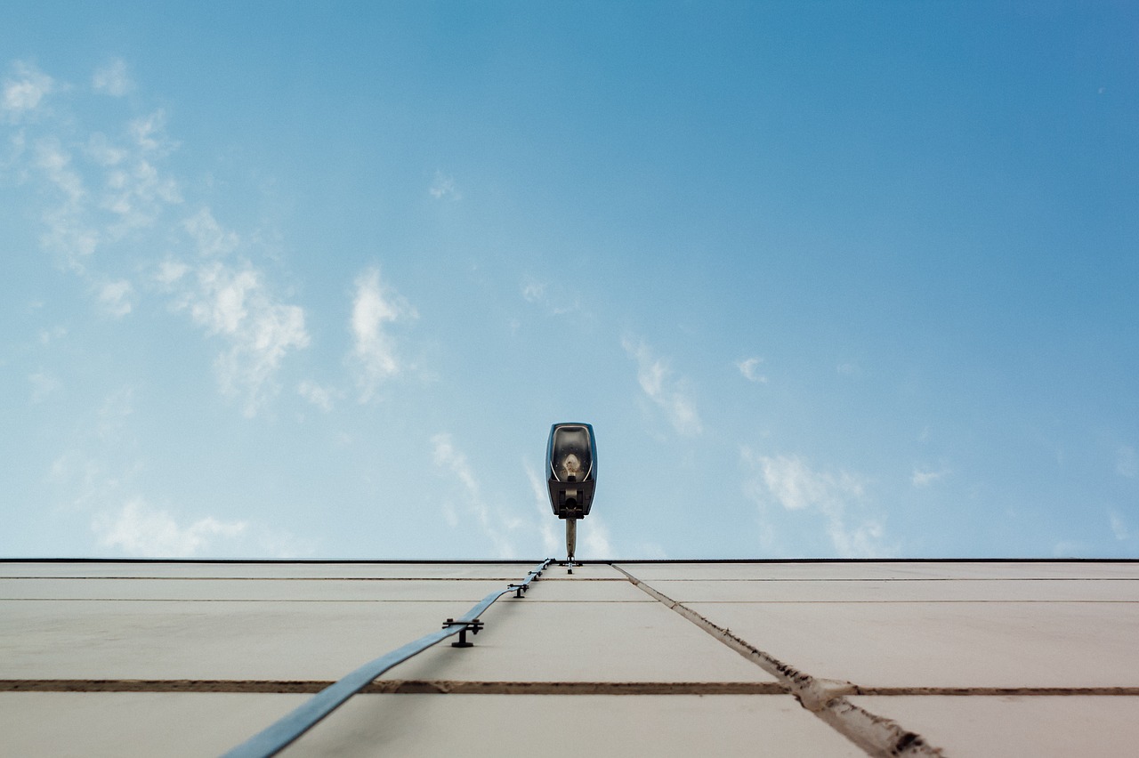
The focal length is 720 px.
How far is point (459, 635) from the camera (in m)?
1.431
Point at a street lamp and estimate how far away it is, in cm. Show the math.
Pixel: (570, 476)
Edges: (570, 570), (572, 423)
Size in the image = √((572 − 570)² + (570 − 423)²) = 147 px
Real size ≈ 90.0 cm
Distance from the camera = focal length × real size / size in the image = 720 × 90.0 / 147 = 440.8 cm
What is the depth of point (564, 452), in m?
4.455
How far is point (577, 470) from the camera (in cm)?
441.8
